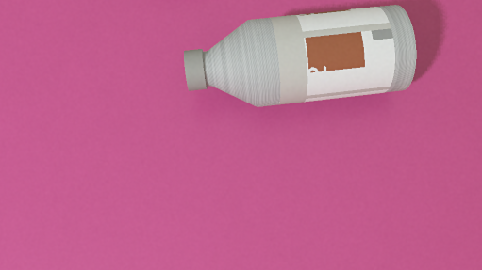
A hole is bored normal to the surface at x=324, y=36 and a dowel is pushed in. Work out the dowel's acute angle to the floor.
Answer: 85°
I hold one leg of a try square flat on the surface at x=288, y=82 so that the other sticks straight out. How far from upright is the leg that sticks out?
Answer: 58°
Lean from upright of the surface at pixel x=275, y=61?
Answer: 59°
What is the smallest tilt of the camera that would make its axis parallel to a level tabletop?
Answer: 69°
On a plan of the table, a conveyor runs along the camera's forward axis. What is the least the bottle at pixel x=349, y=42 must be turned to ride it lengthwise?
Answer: 87°
